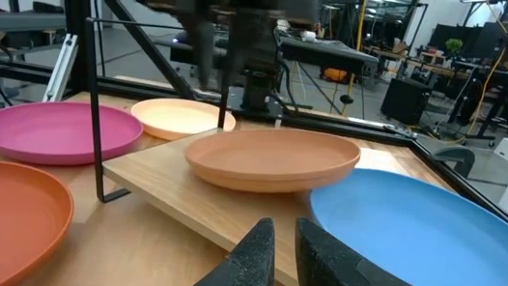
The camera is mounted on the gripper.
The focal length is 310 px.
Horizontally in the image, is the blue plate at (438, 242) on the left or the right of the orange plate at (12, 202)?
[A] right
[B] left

[A] right

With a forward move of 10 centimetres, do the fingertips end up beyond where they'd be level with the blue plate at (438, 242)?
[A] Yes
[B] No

[B] No

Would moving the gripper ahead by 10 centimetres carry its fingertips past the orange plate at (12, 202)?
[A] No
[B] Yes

[A] No

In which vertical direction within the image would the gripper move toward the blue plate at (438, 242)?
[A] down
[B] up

[A] down

